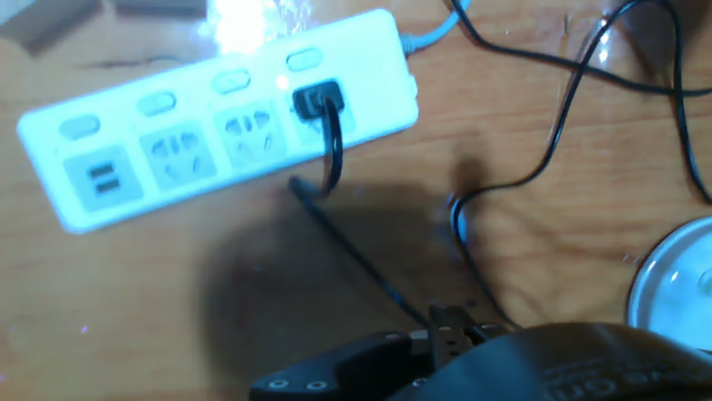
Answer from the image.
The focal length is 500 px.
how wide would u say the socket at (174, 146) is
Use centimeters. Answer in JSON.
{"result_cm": 3.3}
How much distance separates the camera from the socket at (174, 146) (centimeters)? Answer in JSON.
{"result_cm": 28.0}
